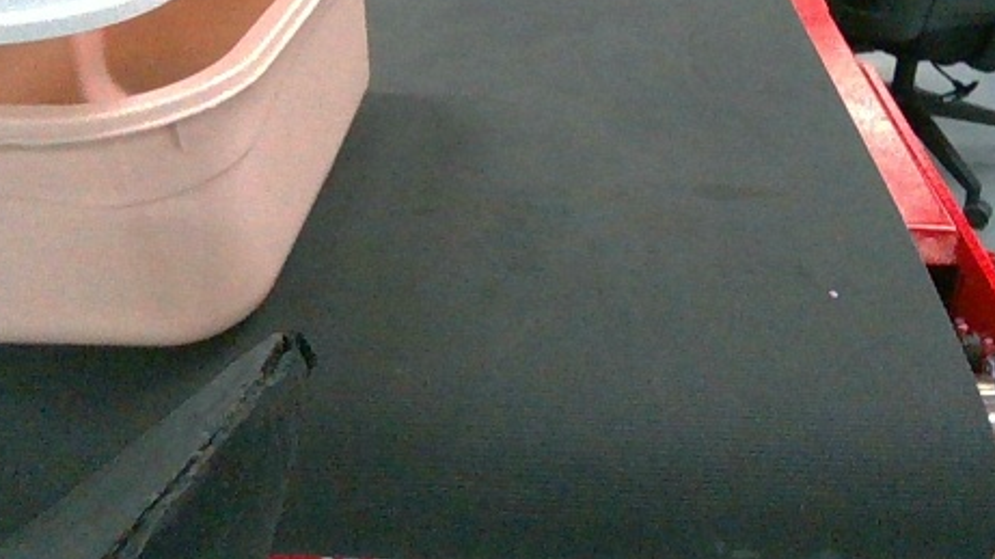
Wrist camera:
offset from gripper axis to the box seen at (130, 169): left: 18 cm, then down: 9 cm
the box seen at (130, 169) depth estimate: 32 cm
